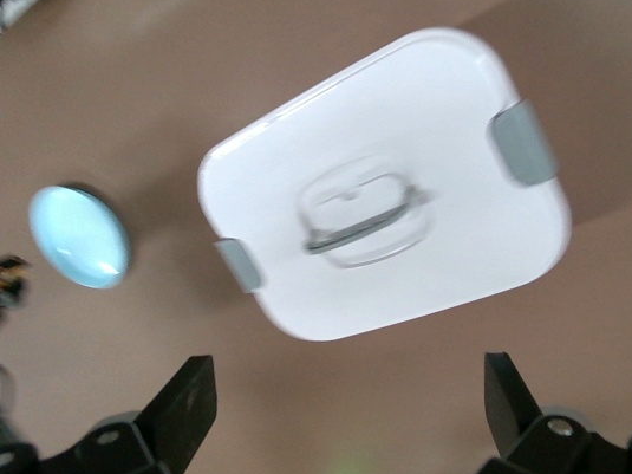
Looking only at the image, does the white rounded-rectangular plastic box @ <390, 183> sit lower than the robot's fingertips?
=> No
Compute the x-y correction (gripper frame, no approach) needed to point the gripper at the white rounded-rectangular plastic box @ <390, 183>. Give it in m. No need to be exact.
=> Right: 0.02 meters; up: 0.04 meters
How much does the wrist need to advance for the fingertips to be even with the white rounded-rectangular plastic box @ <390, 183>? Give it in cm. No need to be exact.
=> ~25 centimeters
